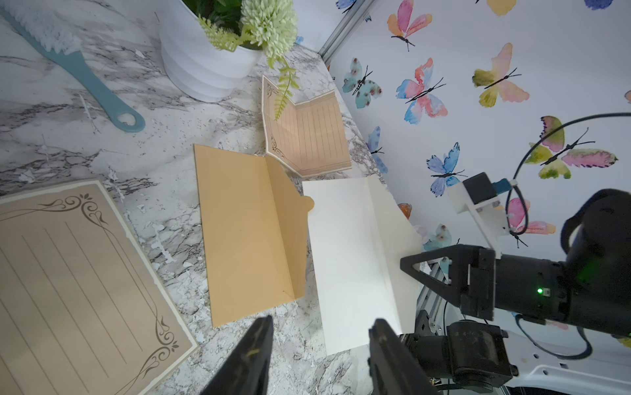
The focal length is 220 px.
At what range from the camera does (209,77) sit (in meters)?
0.299

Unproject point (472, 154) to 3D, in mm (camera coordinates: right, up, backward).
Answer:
(402, 114, -580)

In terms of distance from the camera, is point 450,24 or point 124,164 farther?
point 450,24

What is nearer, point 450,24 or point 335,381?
point 335,381

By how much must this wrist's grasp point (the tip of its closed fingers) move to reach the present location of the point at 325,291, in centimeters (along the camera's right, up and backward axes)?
(0.8, -5.8, -18.8)

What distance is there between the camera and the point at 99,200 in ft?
0.709

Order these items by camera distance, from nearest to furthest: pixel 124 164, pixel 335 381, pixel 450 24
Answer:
pixel 124 164
pixel 335 381
pixel 450 24

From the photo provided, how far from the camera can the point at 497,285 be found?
22.0cm

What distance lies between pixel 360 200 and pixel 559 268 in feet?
0.711

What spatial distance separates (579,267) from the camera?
19.3cm

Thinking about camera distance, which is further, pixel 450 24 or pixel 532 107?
pixel 450 24

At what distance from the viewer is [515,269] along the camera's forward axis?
0.724 feet

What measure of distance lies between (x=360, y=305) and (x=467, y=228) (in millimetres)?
502

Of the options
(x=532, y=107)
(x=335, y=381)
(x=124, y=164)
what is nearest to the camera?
(x=124, y=164)

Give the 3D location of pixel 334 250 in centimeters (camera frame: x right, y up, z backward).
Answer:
(2.1, -6.3, -30.1)

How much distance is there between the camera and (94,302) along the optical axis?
190 millimetres

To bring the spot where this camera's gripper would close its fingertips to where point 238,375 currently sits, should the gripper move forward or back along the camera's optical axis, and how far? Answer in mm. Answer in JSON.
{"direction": "back", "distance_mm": 32}

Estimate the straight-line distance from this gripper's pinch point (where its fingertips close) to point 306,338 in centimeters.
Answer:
25.0

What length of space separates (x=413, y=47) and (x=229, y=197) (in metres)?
0.625

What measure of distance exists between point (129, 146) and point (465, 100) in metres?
0.692

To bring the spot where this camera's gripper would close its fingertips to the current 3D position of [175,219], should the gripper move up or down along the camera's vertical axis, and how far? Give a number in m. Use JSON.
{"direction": "up", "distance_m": 0.030}

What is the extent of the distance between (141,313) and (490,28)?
30.99 inches

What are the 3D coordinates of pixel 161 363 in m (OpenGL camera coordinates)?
(-0.145, -0.140, -0.204)

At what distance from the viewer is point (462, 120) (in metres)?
0.577

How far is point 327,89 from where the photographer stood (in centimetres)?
65.9

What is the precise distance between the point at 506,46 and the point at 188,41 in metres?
0.639

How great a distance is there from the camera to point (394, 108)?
0.674 metres
